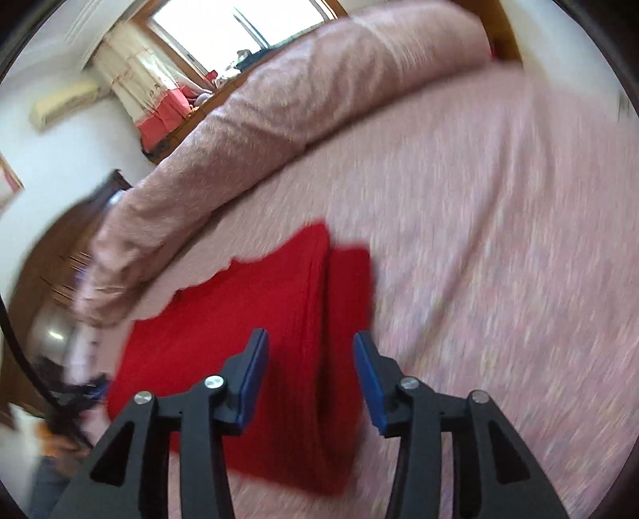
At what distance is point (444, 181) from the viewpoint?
18.7 centimetres

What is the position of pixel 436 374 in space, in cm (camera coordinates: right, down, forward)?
(7.3, 5.8, 11.7)

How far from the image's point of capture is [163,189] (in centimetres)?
37.5

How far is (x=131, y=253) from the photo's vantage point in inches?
17.30

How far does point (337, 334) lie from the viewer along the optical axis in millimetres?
153

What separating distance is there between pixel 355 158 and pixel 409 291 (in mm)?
209

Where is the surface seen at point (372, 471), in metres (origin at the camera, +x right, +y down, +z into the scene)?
(0.036, 0.111, 0.101)

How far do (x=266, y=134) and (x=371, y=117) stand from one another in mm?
172

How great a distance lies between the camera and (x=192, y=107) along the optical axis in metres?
1.671

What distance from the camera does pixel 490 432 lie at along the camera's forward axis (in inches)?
1.96

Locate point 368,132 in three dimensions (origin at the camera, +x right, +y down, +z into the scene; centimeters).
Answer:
(8.8, -20.6, 31.0)

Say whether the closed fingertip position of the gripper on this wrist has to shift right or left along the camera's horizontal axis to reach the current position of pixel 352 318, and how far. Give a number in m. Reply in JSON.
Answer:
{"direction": "right", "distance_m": 0.028}

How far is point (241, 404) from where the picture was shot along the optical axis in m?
0.072

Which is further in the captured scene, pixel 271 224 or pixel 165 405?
pixel 271 224

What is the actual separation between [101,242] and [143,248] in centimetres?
27.3

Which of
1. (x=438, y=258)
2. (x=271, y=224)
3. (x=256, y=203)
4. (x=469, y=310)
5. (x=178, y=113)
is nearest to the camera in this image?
(x=469, y=310)

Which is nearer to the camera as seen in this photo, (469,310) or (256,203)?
(469,310)

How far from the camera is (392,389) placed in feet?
0.247

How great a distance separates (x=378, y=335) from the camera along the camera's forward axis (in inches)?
6.02

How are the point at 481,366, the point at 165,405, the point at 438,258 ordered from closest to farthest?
1. the point at 165,405
2. the point at 481,366
3. the point at 438,258

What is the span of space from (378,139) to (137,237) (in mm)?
482

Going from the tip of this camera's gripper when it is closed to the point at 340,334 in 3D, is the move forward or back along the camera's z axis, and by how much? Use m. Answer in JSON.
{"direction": "forward", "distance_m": 0.023}

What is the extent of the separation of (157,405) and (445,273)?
0.172 m

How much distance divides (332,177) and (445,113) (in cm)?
18.5

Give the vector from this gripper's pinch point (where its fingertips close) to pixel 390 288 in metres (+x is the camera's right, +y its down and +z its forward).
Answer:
(0.058, -0.025, 0.040)

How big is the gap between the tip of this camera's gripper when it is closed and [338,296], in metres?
0.049

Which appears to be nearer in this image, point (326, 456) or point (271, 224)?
point (326, 456)
